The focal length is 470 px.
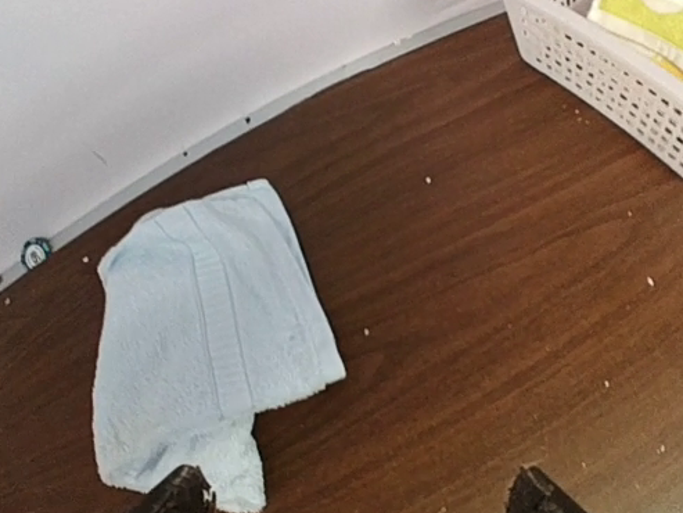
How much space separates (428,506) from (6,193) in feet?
1.438

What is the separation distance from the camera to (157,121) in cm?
39.1

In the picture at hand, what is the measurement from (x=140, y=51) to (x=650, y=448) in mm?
464

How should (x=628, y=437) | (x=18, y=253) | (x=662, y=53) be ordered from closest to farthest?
1. (x=628, y=437)
2. (x=662, y=53)
3. (x=18, y=253)

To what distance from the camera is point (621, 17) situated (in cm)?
31.1

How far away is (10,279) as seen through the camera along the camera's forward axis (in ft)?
1.390

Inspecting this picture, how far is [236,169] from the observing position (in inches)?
15.24

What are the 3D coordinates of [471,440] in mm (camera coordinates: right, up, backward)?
(78, -111, -260)

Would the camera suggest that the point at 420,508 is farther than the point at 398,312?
No

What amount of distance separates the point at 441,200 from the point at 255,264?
140mm

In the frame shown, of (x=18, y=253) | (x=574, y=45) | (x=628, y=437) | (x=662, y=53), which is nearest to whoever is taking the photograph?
(x=628, y=437)

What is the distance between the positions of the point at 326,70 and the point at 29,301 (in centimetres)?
36.8

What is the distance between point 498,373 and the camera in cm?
27.3

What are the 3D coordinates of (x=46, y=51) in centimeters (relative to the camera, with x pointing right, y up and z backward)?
(-22.6, 15.5, -28.5)

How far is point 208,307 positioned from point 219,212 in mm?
67

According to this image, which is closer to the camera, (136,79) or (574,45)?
(574,45)

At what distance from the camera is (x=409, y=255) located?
32.0cm

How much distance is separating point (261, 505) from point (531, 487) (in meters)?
0.222

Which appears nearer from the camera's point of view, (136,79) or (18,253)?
(136,79)

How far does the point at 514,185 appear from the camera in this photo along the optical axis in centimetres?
32.5

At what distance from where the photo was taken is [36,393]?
341mm

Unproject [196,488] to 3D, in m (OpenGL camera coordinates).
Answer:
(-0.032, -0.051, -0.091)

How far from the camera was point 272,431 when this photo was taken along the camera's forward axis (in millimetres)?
289
